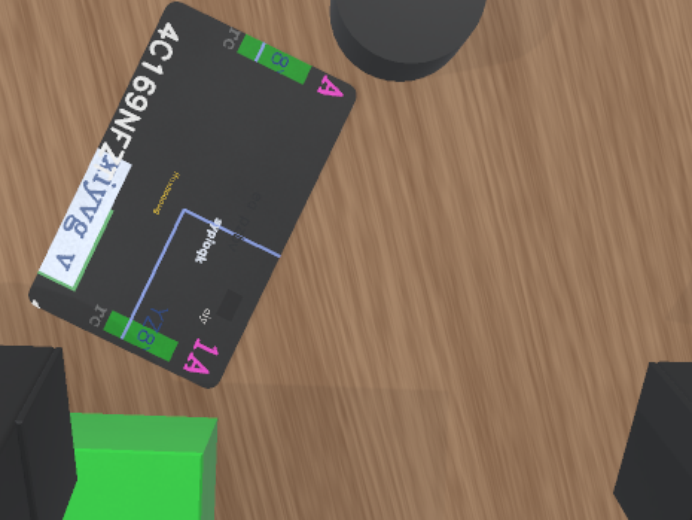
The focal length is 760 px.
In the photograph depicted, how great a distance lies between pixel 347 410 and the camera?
194 millimetres

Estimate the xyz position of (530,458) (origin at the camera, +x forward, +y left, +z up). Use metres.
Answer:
(0.198, -0.047, -0.051)

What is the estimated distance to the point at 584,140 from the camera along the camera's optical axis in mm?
202

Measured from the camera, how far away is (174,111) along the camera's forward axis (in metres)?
0.19

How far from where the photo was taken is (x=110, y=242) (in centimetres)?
18.8

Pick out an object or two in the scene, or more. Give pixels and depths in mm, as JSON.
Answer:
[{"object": "card", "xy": [192, 194], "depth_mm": 191}, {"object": "cap", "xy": [407, 3], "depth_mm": 183}]

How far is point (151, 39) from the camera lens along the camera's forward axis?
191 millimetres

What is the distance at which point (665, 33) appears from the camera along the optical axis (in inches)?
8.09

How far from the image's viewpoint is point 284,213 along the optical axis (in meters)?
0.19

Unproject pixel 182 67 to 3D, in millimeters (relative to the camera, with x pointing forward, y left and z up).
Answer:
(192, 42, 49)

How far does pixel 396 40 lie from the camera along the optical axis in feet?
0.60
